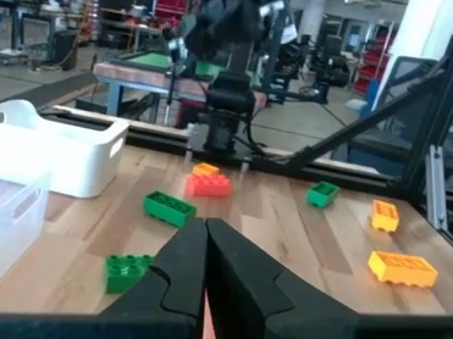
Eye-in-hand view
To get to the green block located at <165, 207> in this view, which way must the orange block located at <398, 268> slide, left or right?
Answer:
Left
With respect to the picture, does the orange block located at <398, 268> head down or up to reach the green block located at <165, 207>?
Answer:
Up
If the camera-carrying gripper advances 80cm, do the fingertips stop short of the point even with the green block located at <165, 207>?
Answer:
No
